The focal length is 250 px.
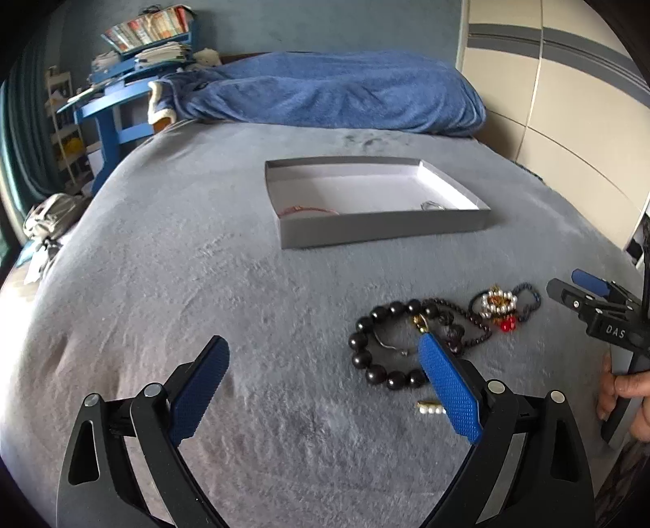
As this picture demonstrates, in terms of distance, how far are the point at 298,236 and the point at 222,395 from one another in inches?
6.22

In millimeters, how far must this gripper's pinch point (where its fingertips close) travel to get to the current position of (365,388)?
59

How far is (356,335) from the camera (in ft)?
0.576

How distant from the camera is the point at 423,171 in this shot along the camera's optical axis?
1.383 feet

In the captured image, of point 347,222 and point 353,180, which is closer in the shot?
point 347,222

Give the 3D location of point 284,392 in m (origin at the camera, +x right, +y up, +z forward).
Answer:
(-0.027, -0.082, 0.150)

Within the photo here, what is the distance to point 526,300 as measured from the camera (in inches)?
8.62

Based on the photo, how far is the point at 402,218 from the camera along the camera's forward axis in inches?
10.15

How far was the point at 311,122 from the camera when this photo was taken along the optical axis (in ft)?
2.624

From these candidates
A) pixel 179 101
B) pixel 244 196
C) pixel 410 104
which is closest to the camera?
pixel 244 196

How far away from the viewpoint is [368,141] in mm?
595

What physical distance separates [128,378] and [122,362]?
0.054ft

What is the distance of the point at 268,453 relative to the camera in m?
0.118

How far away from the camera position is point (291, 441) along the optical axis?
125mm

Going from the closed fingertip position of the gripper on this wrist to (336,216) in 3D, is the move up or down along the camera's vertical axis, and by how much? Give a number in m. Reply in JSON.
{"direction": "up", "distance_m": 0.084}

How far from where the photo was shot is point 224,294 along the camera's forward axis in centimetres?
20.7

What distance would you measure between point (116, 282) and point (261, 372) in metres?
0.192

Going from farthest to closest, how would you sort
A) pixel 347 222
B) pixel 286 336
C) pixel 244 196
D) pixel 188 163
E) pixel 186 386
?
pixel 188 163 > pixel 244 196 > pixel 347 222 > pixel 286 336 > pixel 186 386

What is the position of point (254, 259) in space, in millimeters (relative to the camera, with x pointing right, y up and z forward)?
(-71, 9, 242)

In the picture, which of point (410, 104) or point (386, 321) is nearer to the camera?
point (386, 321)

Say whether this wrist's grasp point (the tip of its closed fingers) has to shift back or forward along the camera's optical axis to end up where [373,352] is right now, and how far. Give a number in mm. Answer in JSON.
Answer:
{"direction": "forward", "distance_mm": 45}

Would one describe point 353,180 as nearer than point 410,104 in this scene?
Yes

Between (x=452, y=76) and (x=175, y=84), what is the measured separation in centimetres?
113.1

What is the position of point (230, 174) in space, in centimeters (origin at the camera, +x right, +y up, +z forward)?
(-16.9, 16.8, 40.1)

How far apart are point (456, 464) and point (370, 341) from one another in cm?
11.5

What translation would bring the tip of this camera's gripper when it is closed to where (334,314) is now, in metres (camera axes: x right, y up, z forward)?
(0.008, -0.003, 0.070)

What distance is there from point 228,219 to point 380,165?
0.275 metres
